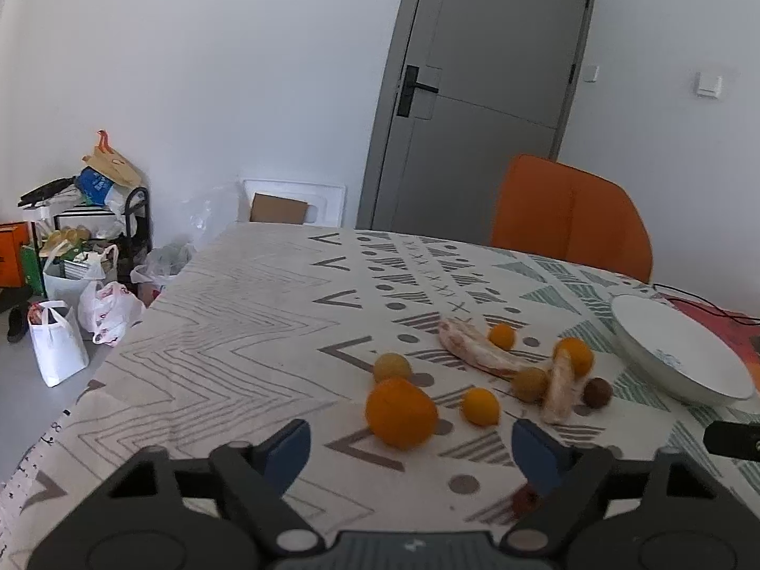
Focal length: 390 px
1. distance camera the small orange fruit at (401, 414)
8.3 in
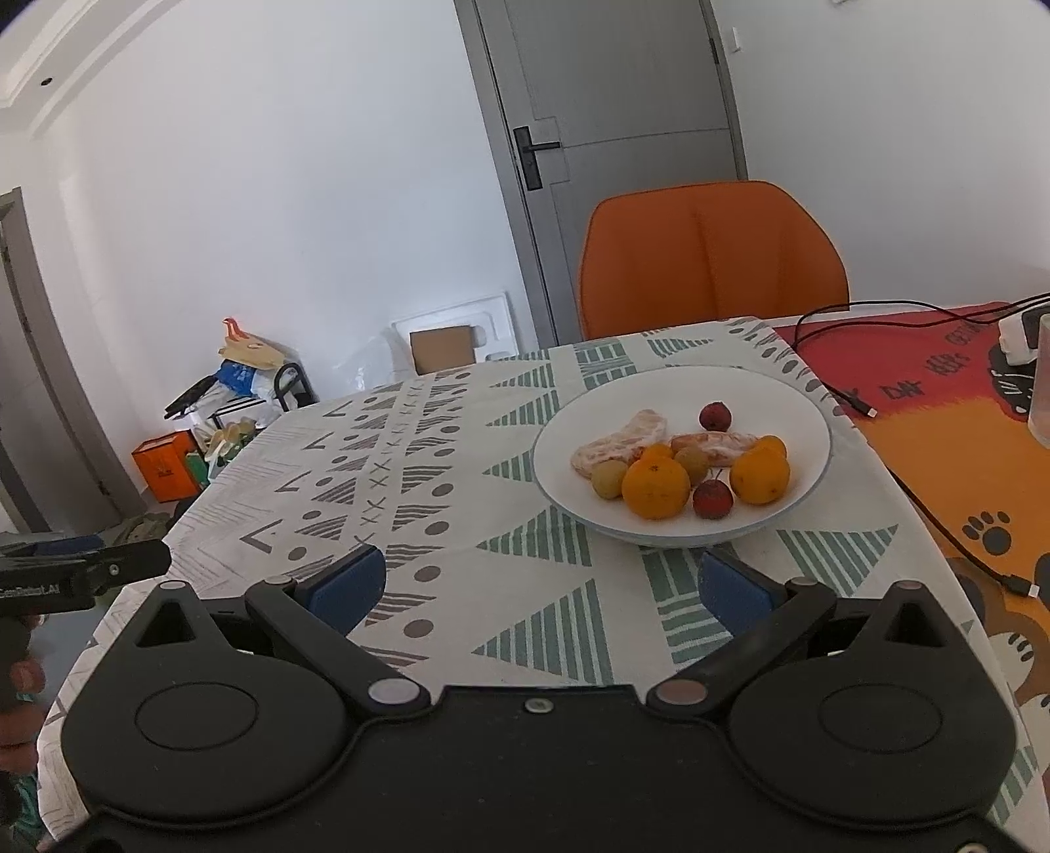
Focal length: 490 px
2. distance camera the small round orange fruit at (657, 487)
11.3 in
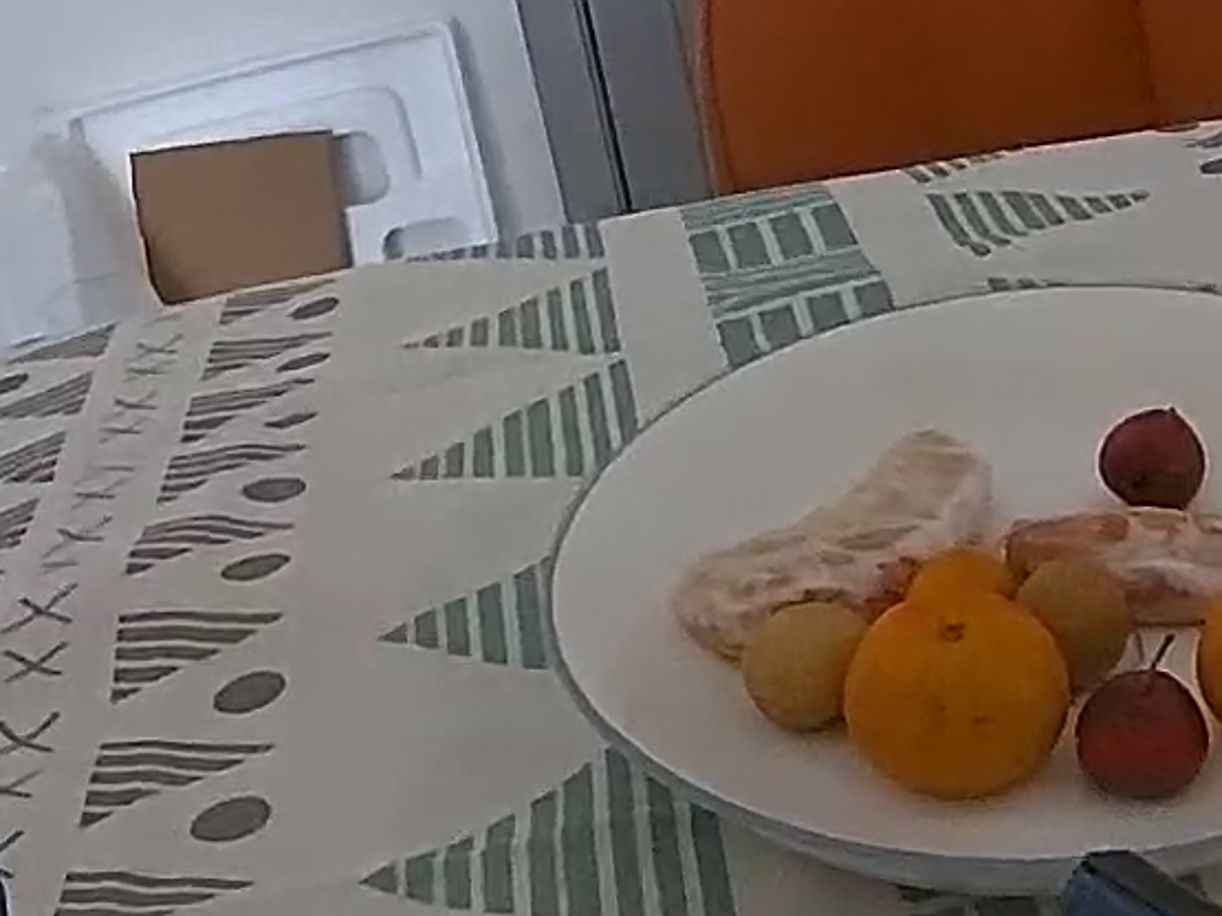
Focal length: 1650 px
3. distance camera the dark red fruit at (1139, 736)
11.2 in
